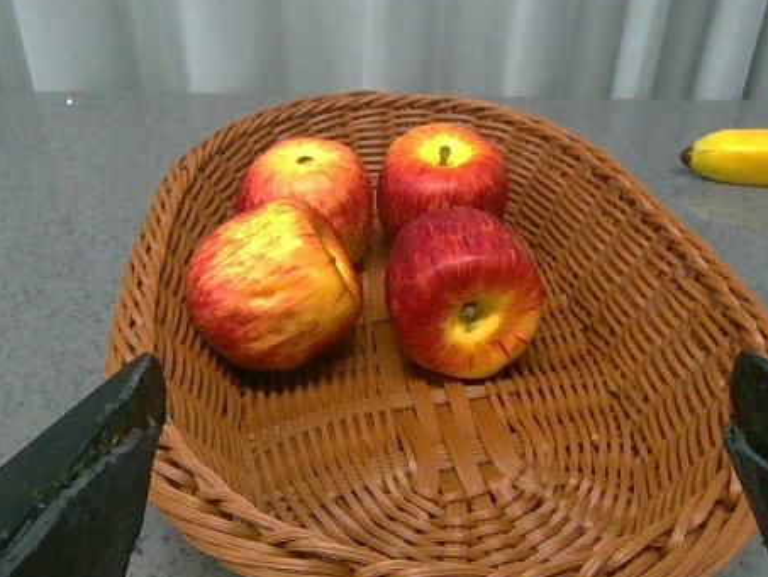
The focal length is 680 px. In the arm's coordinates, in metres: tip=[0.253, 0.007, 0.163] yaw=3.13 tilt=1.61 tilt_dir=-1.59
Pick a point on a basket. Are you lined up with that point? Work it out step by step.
Basket: pixel (511, 482)
Going straight down, the gripper lands: below the picture
Error right in the picture ≈ 0.044 m
Error up in the picture ≈ 0.094 m
Picture right, in the arm's axes = (cos(yaw), sin(yaw)) = (cos(3.13), sin(3.13)) = (-1.000, 0.012)
Picture up, in the arm's axes = (-sin(yaw), cos(yaw)) = (-0.012, -1.000)
Move = error right × picture right + error up × picture up = 0.044 × (-1.000, 0.012) + 0.094 × (-0.012, -1.000) = (-0.045, -0.093) m
Goal = tip + move = (0.253, 0.007) + (-0.045, -0.093) = (0.208, -0.086) m
Length of the move = √((-0.045)² + (-0.093)²) = 0.103 m
Lined up (within 0.02 m)? 0.103 ≥ 0.02, so no
